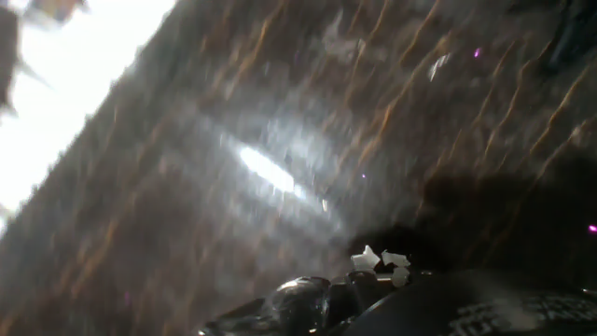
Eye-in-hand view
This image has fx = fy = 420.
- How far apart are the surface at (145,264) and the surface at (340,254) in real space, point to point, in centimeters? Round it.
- 19 cm
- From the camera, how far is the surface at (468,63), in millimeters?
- 401 mm
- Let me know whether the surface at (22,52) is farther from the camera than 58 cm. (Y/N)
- N
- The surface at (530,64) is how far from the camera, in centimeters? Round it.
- 40 cm
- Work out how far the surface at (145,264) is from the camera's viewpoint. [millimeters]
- 419 mm
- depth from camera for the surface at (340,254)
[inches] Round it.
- 16 in
